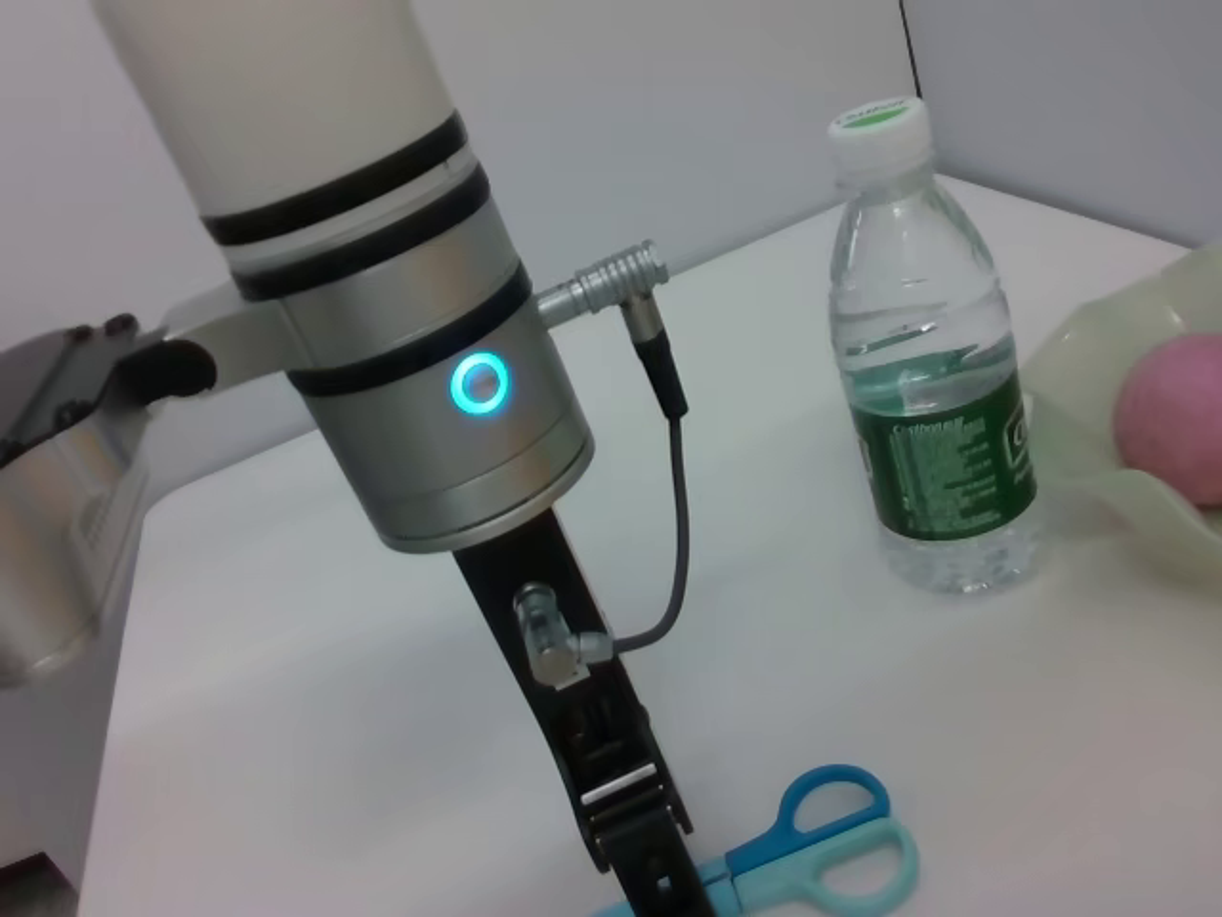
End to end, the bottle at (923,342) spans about 7in.
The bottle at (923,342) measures 2in across.
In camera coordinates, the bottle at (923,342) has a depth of 15in.
